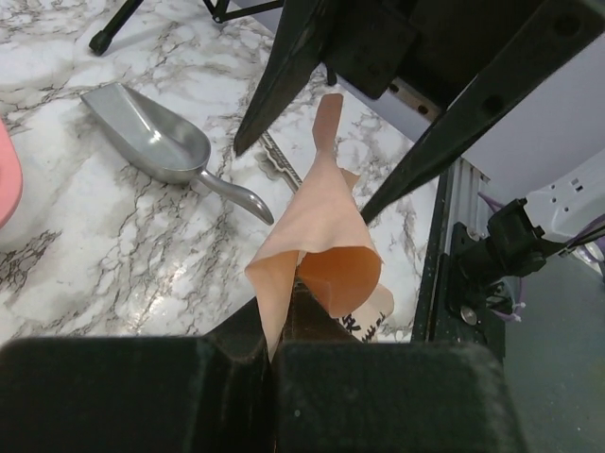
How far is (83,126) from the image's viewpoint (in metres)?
0.390

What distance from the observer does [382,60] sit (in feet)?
0.608

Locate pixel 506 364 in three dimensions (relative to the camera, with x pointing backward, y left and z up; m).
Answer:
(-0.518, -0.284, -0.189)

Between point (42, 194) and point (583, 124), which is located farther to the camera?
point (583, 124)

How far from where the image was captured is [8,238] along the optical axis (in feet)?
0.987

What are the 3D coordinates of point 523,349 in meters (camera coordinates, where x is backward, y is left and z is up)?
(-0.554, -0.330, -0.180)

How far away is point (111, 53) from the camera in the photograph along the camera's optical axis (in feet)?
1.529

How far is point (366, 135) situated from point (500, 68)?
546 mm

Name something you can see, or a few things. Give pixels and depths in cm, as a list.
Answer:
- scoop (151, 142): 42.0 cm

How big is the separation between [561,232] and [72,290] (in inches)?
20.77

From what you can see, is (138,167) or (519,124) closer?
(138,167)

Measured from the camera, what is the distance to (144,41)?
1.671 feet

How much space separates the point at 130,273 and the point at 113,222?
0.056 m

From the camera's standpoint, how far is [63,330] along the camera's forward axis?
0.286m

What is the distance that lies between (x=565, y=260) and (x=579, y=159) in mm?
225

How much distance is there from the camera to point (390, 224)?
56.5 centimetres

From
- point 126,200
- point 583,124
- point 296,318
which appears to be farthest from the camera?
point 583,124

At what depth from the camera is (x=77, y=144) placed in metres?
0.376
